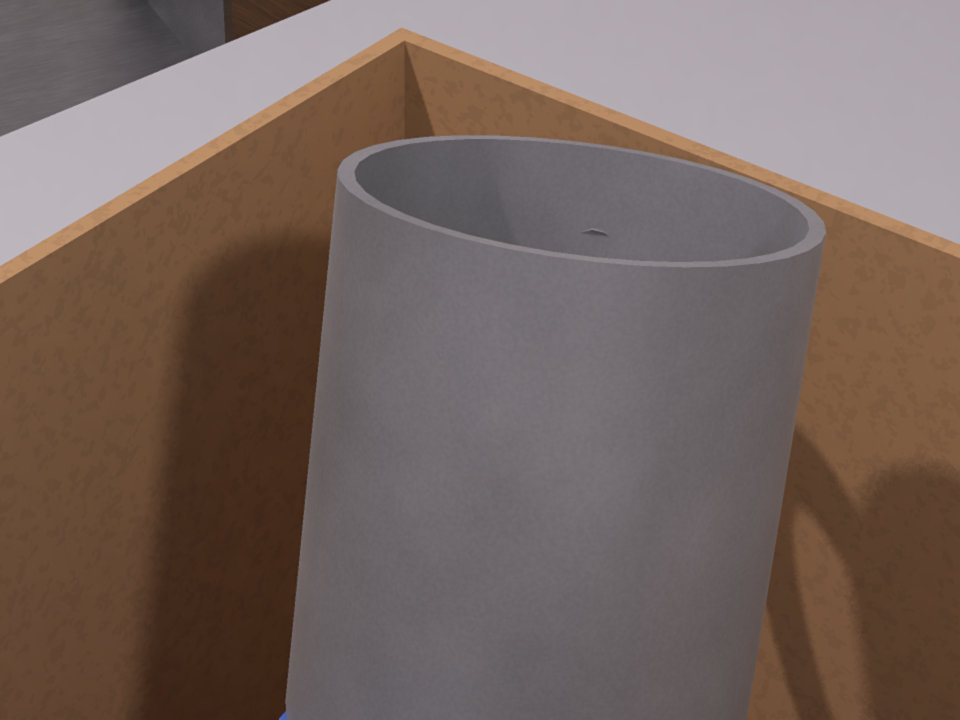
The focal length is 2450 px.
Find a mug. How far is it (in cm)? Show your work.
Location: (547, 433)
Edge pixels: (313, 418), (787, 465)
Apparent span = sqrt((787 - 313)^2 + (465 - 418)^2) = 476 px
Real span ≈ 8.6 cm
Distance = focal length * real span / apparent span = 2450 * 8.6 / 476 = 44.3 cm
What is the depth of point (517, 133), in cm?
55.9
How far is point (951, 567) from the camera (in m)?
0.539
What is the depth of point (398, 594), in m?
0.426
